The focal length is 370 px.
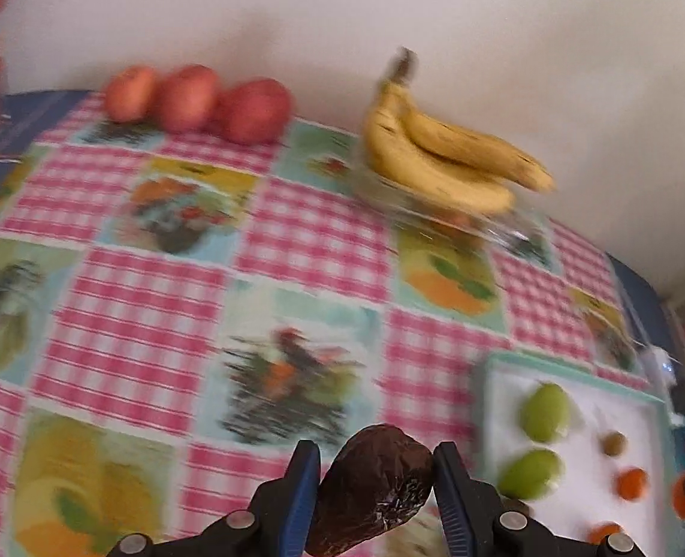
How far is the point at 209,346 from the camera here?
0.230 metres

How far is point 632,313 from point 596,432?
0.862 feet

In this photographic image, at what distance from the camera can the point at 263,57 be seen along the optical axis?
37.1cm

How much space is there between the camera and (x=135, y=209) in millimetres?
273

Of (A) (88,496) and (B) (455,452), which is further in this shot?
(A) (88,496)

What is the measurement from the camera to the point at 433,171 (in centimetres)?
30.4

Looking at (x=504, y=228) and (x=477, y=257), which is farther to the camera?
(x=477, y=257)

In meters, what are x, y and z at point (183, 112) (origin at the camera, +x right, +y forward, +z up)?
(-0.161, 0.325, 0.176)

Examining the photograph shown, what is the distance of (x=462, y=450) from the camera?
0.772 ft

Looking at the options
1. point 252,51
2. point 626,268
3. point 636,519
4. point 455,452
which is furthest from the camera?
point 626,268

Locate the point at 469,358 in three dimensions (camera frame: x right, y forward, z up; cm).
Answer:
(10.3, 28.0, -6.3)

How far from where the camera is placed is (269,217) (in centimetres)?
30.6

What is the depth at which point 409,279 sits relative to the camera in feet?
1.006

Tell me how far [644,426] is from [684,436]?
154mm

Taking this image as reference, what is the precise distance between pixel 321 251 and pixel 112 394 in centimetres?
18.8

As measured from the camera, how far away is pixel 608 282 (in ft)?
1.458

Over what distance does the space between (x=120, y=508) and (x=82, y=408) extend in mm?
67

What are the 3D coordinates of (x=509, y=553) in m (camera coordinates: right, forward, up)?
(0.034, 0.053, -0.054)

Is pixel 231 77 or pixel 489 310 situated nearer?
pixel 489 310

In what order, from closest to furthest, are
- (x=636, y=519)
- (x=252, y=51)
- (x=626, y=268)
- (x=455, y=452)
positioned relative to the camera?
(x=455, y=452) < (x=636, y=519) < (x=252, y=51) < (x=626, y=268)

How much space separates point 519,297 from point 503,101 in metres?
0.241

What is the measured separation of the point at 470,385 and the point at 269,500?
0.754 feet

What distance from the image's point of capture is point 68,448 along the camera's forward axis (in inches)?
6.37
